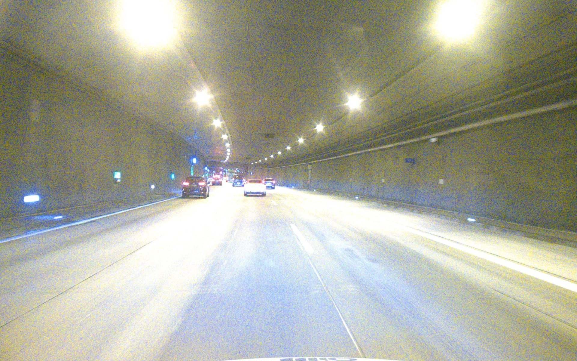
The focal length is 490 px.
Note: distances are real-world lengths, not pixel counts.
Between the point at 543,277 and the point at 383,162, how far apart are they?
2578cm

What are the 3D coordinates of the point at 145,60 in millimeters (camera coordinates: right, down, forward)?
(-5025, -3779, 16504)

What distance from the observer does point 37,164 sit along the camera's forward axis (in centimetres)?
1647

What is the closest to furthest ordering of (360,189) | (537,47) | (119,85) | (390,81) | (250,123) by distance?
(537,47)
(390,81)
(119,85)
(250,123)
(360,189)

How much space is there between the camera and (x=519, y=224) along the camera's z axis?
50.0ft

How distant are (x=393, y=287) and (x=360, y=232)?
21.8ft

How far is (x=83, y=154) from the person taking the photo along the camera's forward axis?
2066cm

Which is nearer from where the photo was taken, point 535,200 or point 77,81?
point 535,200

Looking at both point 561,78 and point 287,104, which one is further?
point 287,104

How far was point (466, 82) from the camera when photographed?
677 inches

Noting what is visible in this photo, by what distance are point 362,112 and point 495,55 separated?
41.0 feet

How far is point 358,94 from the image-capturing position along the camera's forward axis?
2071cm

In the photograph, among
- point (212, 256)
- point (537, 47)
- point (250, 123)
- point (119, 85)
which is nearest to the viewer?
point (212, 256)

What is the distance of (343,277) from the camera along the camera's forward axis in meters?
7.50

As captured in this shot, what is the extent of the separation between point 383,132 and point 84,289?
94.5 ft

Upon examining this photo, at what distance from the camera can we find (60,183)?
18.5 metres

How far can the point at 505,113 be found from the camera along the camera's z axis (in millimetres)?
16410

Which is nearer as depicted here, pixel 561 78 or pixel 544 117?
pixel 561 78

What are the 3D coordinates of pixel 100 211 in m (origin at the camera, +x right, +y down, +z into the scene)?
(-8.02, 1.33, 20.18)

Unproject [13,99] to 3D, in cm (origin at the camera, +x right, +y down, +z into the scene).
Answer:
(-850, -225, 1472)

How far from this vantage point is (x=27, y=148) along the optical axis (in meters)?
15.8

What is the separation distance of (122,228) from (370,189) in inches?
962

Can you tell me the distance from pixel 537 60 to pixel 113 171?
66.2 ft
